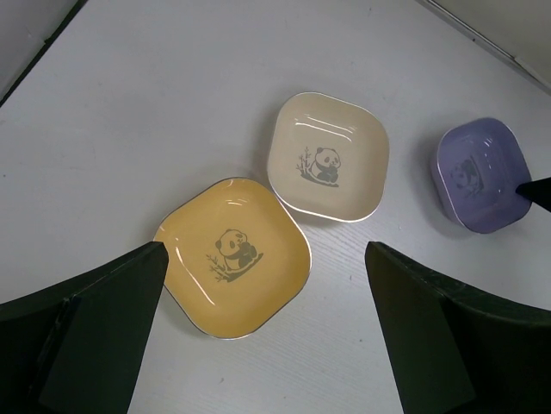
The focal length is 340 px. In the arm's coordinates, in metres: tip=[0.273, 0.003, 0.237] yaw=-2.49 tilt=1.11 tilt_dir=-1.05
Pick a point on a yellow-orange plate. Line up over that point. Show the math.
Yellow-orange plate: at (232, 259)
Going straight down, the gripper lands at: (220, 268)
Offset right in the picture ≈ 0.013 m
Offset up in the picture ≈ 0.010 m
Picture right, in the arm's axes = (cos(yaw), sin(yaw)) = (cos(-2.49), sin(-2.49)) = (-0.795, -0.606)
Picture up, in the arm's axes = (-sin(yaw), cos(yaw)) = (0.606, -0.795)
Move = offset right * picture right + offset up * picture up = 0.013 * (-0.795, -0.606) + 0.010 * (0.606, -0.795) = (-0.004, -0.016) m
New position = tip + move = (0.273, 0.003) + (-0.004, -0.016) = (0.269, -0.013) m
Length of the move = sqrt((-0.004)^2 + (-0.016)^2) = 0.016 m
Already lined up (within 0.02 m)? 0.016 < 0.02, so yes
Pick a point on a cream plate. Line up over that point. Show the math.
Cream plate: at (327, 155)
Going straight down, the gripper lands at: (220, 268)
Offset right in the picture ≈ 0.126 m
Offset up in the picture ≈ 0.137 m
Picture right, in the arm's axes = (cos(yaw), sin(yaw)) = (cos(-2.49), sin(-2.49)) = (-0.795, -0.606)
Picture up, in the arm's axes = (-sin(yaw), cos(yaw)) = (0.606, -0.795)
Move = offset right * picture right + offset up * picture up = 0.126 * (-0.795, -0.606) + 0.137 * (0.606, -0.795) = (-0.017, -0.185) m
New position = tip + move = (0.273, 0.003) + (-0.017, -0.185) = (0.256, -0.182) m
Length of the move = sqrt((-0.017)^2 + (-0.185)^2) = 0.186 m
Already lined up (within 0.02 m)? 0.186 >= 0.02, so no
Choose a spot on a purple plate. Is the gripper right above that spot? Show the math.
Purple plate: at (482, 177)
Going straight down, the gripper lands at: (220, 268)
Offset right in the picture ≈ 0.352 m
Offset up in the picture ≈ 0.125 m
Picture right, in the arm's axes = (cos(yaw), sin(yaw)) = (cos(-2.49), sin(-2.49)) = (-0.795, -0.606)
Picture up, in the arm's axes = (-sin(yaw), cos(yaw)) = (0.606, -0.795)
Move = offset right * picture right + offset up * picture up = 0.352 * (-0.795, -0.606) + 0.125 * (0.606, -0.795) = (-0.204, -0.313) m
New position = tip + move = (0.273, 0.003) + (-0.204, -0.313) = (0.069, -0.310) m
Length of the move = sqrt((-0.204)^2 + (-0.313)^2) = 0.374 m
Lined up (within 0.02 m)? 0.374 >= 0.02, so no
